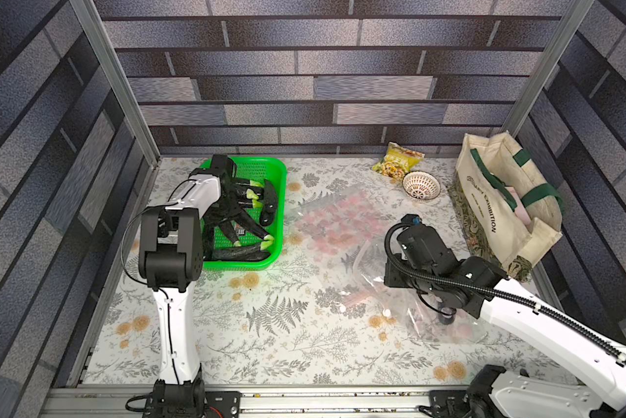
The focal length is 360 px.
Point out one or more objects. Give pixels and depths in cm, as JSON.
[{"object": "yellow snack packet", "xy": [398, 161], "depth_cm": 116.2}, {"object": "small patterned bowl", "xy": [420, 184], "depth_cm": 113.3}, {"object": "beige tote bag green handles", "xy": [519, 211], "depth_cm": 91.1}]
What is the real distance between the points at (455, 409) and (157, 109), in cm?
112.4
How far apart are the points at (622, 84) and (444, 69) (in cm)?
40.8
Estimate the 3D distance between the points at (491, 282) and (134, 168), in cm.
108.2
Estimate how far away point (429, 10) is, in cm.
90.7
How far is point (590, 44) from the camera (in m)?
0.86
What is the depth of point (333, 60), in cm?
101.4
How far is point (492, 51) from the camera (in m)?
0.99
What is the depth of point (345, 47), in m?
0.98
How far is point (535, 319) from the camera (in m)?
0.48
